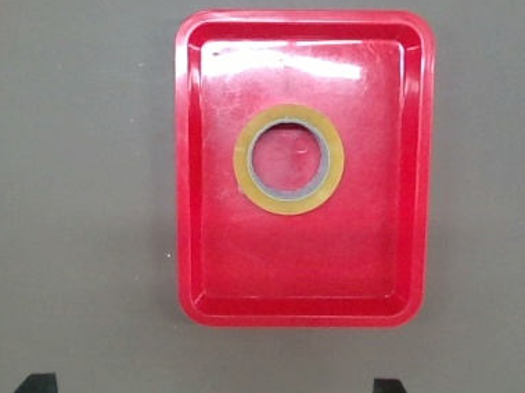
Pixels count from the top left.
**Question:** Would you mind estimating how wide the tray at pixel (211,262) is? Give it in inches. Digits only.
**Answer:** 10.3

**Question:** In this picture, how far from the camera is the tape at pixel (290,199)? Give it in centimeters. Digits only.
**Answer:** 57.5

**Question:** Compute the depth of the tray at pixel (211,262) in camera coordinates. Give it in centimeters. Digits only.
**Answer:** 59.6

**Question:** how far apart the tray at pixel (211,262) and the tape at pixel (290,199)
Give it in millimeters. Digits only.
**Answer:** 113

